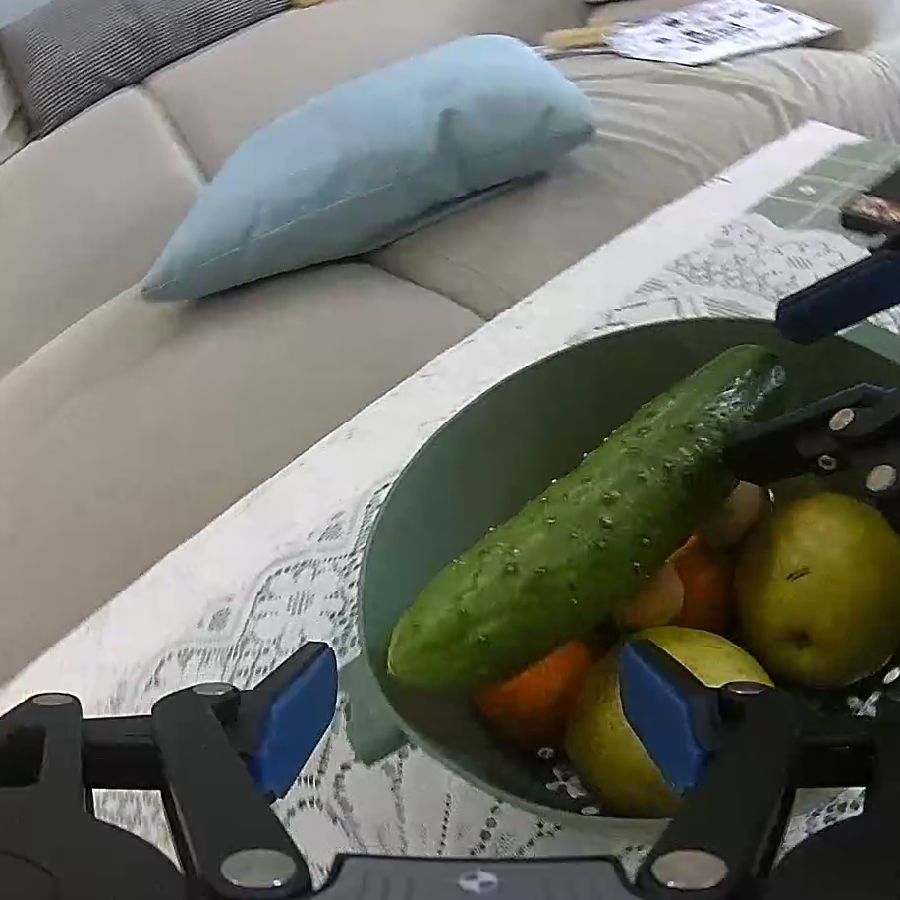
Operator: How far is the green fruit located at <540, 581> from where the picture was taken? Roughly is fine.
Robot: Approx. 7 inches.
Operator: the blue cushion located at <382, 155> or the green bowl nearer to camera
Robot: The green bowl.
